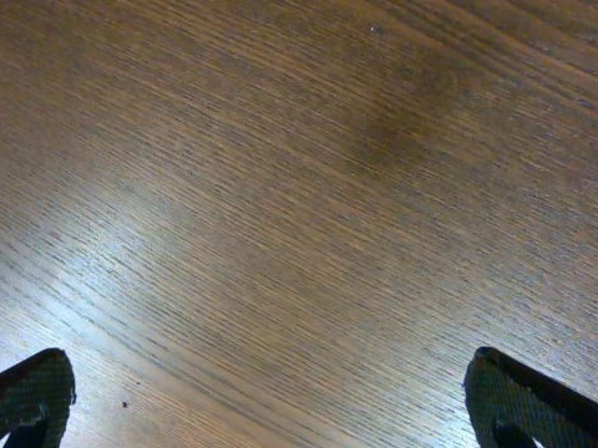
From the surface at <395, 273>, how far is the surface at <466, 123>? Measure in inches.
2.1 in
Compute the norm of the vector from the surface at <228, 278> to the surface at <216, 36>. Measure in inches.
3.3 in
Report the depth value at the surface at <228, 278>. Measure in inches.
6.1 in
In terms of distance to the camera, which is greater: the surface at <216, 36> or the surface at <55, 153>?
the surface at <55, 153>
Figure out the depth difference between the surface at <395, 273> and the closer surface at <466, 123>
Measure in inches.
0.8 in
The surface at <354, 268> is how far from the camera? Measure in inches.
5.6 in
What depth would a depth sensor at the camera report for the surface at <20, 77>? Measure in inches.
5.6 in
